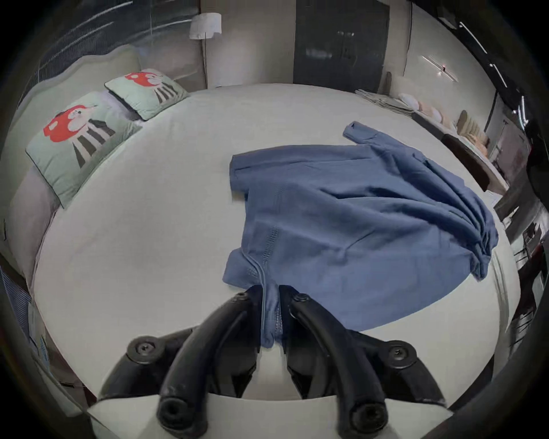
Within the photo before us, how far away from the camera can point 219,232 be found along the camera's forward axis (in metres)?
0.162

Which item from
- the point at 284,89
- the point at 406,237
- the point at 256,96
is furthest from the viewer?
the point at 284,89

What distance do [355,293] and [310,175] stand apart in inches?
6.13

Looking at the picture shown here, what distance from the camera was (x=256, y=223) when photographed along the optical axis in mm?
170

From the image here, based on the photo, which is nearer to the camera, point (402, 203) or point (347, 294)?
point (347, 294)

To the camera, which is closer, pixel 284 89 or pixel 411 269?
pixel 411 269

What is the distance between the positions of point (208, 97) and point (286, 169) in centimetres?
76.0

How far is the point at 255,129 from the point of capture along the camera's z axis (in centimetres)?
31.1

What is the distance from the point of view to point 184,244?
0.499 feet

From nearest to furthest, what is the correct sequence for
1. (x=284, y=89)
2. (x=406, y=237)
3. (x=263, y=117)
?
(x=406, y=237) → (x=263, y=117) → (x=284, y=89)

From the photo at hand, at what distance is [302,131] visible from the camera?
1.002 ft

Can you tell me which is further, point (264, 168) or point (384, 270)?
point (264, 168)

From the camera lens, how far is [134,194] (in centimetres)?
19.9

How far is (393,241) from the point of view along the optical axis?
0.163m

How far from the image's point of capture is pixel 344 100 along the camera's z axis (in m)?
0.590

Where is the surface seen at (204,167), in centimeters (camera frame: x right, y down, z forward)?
(-10.8, -8.0, 22.9)

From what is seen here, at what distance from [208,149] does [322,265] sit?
266 millimetres

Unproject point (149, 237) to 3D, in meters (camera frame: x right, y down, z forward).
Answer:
(-0.149, 0.022, 0.155)

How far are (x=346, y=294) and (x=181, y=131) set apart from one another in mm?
478

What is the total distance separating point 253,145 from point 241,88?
0.805 m

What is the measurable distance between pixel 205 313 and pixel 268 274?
68mm

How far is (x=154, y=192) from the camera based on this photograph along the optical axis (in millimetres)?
199

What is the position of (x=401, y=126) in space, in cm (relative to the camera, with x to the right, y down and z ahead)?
(51.8, -38.0, 45.7)
